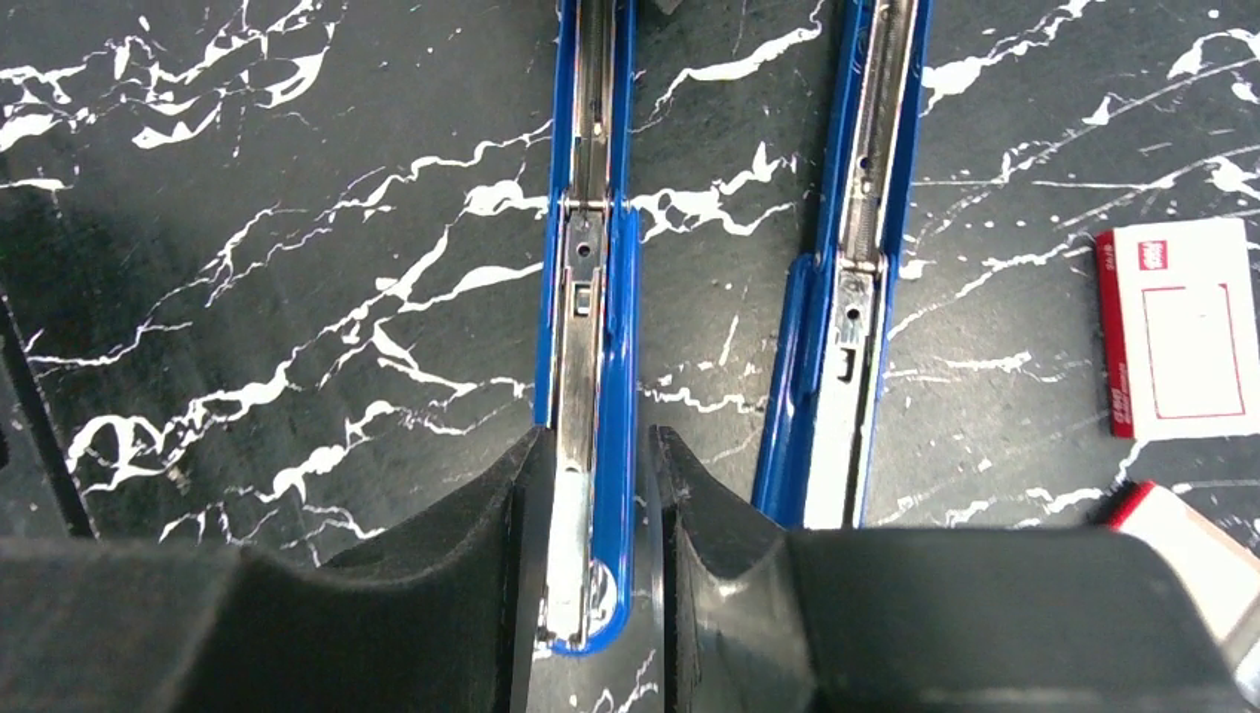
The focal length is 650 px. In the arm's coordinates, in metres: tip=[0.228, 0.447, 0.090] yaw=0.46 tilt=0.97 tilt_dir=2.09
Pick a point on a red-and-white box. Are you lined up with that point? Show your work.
Red-and-white box: pixel (1174, 271)
Going straight down, the gripper lands at: (620, 435)
Error right in the picture ≈ 0.177 m
Error up in the picture ≈ 0.049 m
Picture right, in the arm's axes = (cos(yaw), sin(yaw)) = (cos(0.46), sin(0.46)) = (0.896, 0.444)
Picture up, in the arm's axes = (-sin(yaw), cos(yaw)) = (-0.444, 0.896)
Move = error right · picture right + error up · picture up = 0.177 · (0.896, 0.444) + 0.049 · (-0.444, 0.896) = (0.137, 0.122) m
Goal = tip + move = (0.228, 0.447) + (0.137, 0.122) = (0.365, 0.569) m
Distance to move = √(0.137² + 0.122²) = 0.183 m
Lined up (within 0.02 m)? 0.183 ≥ 0.02, so no
